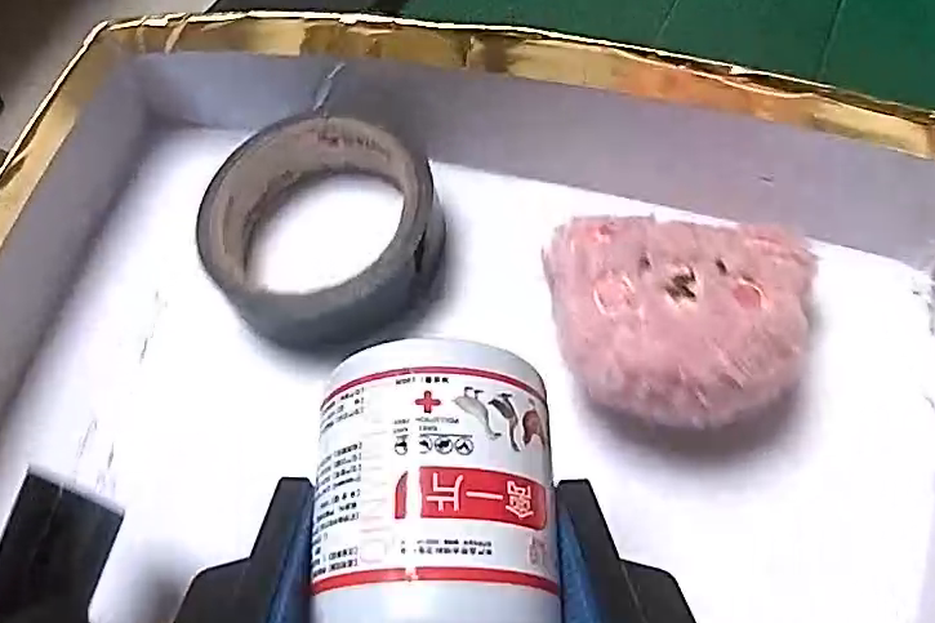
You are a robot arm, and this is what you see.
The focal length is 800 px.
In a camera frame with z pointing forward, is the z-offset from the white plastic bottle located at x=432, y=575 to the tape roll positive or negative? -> Positive
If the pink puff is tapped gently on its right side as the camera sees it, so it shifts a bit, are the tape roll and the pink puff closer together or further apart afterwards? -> Closer together
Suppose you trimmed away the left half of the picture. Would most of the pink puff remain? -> Yes
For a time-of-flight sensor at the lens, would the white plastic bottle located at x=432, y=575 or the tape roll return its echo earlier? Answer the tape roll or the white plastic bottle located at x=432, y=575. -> The white plastic bottle
